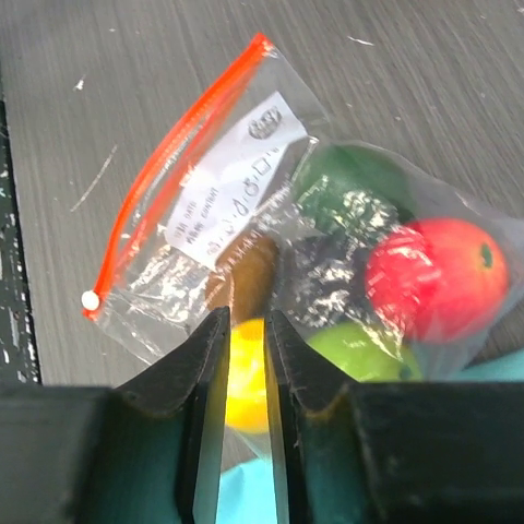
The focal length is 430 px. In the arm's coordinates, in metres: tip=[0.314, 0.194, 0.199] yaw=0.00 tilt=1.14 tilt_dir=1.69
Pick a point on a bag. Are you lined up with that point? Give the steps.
Bag: at (181, 246)
Spot straight below the gripper: (311, 351)
Gap right in the picture ≈ -0.087 m
Gap up in the picture ≈ 0.075 m
Picture right, in the arm's axes = (cos(yaw), sin(yaw)) = (cos(0.00), sin(0.00)) = (1.000, 0.000)
Picture up, in the arm's axes = (-sin(yaw), cos(yaw)) = (0.000, 1.000)
Move = gap right * picture right + gap up * picture up = -0.087 * (1.000, 0.000) + 0.075 * (0.000, 1.000) = (-0.087, 0.075) m
New position = tip + move = (0.314, 0.194) + (-0.087, 0.075) = (0.227, 0.269) m
Distance to move = sqrt((-0.087)^2 + 0.075^2) = 0.115 m
Lined up (within 0.02 m)? 0.115 >= 0.02, so no
